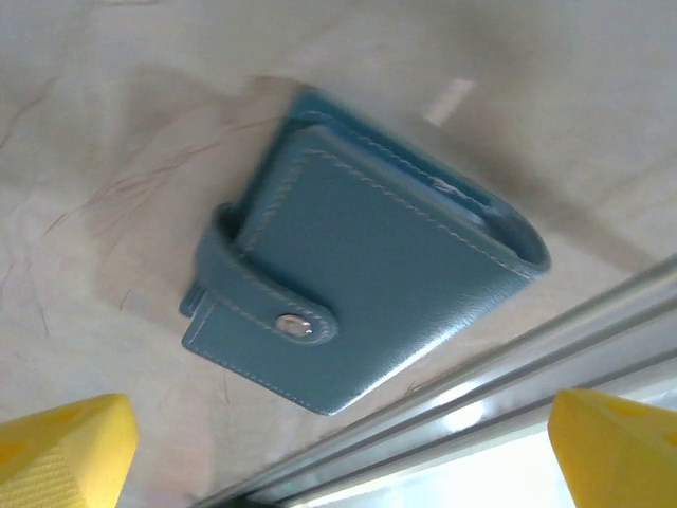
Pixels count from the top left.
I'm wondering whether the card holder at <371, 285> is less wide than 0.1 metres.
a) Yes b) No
a) Yes
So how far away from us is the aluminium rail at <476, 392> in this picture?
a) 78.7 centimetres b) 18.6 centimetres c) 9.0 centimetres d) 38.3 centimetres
b) 18.6 centimetres
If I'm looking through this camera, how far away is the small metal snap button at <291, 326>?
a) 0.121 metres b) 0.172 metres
a) 0.121 metres
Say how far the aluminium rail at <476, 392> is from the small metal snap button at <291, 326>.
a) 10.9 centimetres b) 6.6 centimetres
a) 10.9 centimetres
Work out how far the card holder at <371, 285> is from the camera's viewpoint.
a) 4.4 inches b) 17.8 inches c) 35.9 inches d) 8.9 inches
a) 4.4 inches
